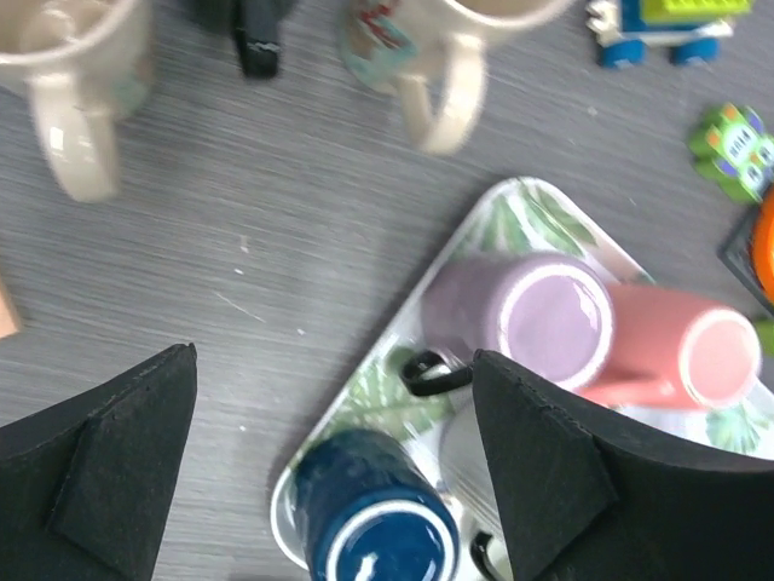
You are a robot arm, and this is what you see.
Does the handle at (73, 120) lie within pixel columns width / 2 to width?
no
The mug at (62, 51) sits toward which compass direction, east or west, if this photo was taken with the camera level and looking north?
west
